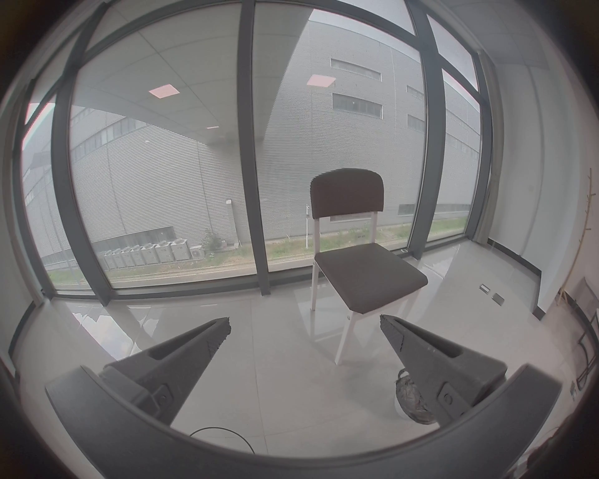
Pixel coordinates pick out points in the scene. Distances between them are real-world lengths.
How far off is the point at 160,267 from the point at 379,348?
1479mm

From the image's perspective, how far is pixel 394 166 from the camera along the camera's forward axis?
3.623ft

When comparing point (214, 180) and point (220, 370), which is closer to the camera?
point (220, 370)

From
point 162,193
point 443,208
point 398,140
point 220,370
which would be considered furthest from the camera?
point 443,208

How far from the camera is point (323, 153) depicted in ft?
3.10

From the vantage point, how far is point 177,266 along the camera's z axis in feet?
3.17

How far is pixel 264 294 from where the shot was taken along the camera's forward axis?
3.500ft

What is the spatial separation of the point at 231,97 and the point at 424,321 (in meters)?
1.67

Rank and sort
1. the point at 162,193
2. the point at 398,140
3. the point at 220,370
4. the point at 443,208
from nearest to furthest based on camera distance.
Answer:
1. the point at 220,370
2. the point at 162,193
3. the point at 398,140
4. the point at 443,208

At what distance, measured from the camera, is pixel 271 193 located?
97.7 centimetres

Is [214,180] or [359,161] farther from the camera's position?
[359,161]

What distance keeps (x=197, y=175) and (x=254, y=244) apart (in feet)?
1.71

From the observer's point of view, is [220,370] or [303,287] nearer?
[220,370]

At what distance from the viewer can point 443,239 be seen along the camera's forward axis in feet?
5.31

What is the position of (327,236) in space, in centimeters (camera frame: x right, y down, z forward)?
(21.7, -2.6, 121.3)

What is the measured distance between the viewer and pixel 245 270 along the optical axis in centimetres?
112.7

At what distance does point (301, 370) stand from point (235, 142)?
3.933ft

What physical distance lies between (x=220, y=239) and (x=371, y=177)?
947mm

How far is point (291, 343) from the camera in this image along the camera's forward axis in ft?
2.49

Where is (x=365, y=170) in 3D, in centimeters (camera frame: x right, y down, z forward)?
(31.4, -32.4, 68.8)

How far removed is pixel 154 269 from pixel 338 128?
5.241ft

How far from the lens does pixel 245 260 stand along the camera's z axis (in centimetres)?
110.0

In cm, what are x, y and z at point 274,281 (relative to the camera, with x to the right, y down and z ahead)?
(-17.4, 30.4, 114.6)
